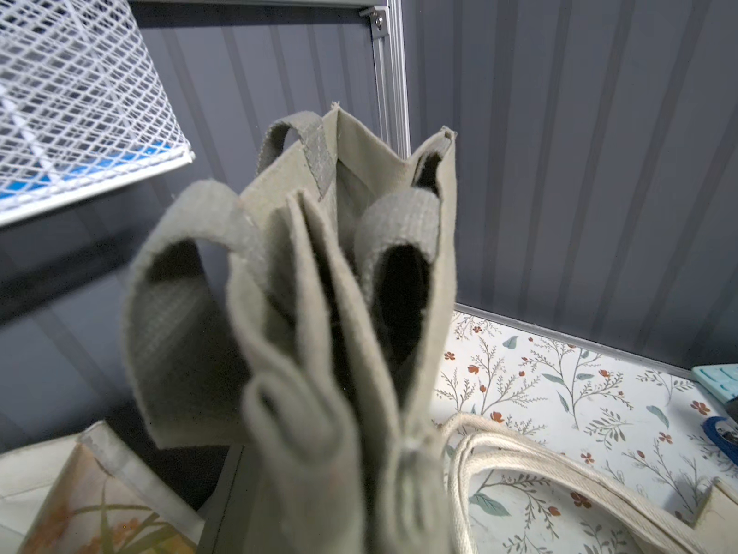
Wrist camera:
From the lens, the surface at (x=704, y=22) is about 29.8 cm away.
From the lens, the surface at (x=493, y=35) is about 39.2 cm away.
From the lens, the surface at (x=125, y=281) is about 25.5 cm away.
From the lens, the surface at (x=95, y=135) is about 14.1 cm away.
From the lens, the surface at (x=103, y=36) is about 13.6 cm away.
